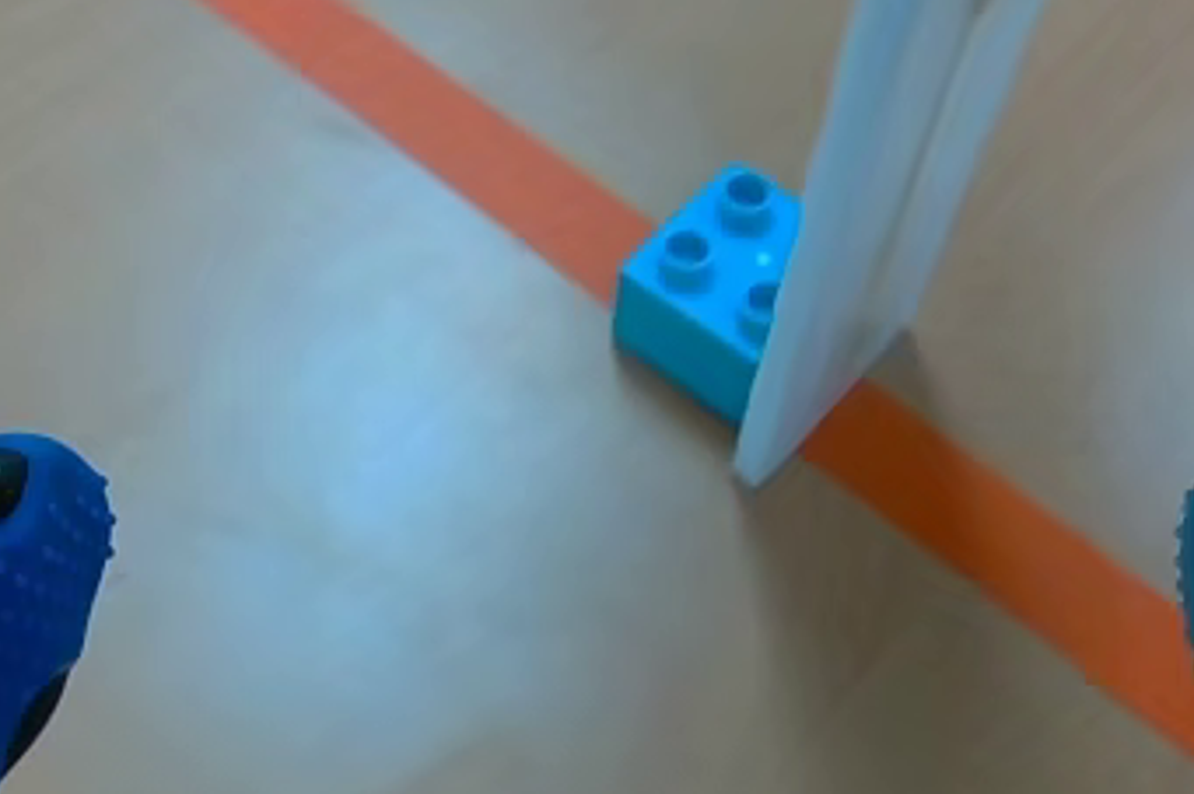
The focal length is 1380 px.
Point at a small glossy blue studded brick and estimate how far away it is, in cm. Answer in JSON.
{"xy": [709, 285], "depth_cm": 21.4}
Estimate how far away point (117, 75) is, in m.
0.247
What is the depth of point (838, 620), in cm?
20.5
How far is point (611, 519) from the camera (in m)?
0.211
